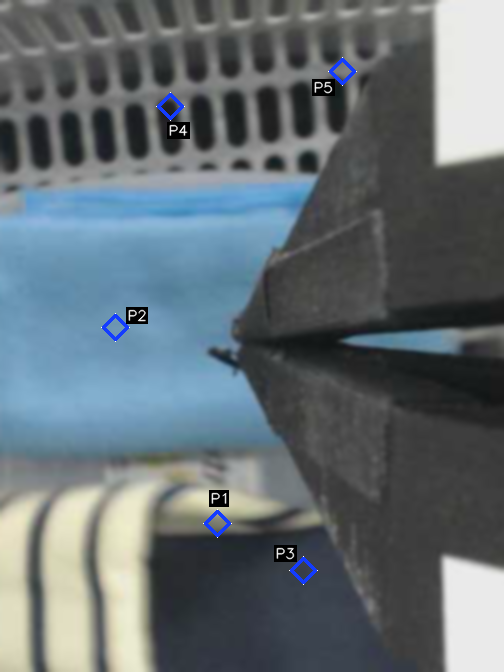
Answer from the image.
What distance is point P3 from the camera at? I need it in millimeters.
322 mm.
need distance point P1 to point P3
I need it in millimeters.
33 mm.
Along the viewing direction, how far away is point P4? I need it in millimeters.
433 mm.
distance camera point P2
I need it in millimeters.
312 mm.
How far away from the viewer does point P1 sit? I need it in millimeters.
319 mm.
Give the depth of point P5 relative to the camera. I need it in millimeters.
426 mm.
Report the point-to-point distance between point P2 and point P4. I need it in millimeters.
157 mm.
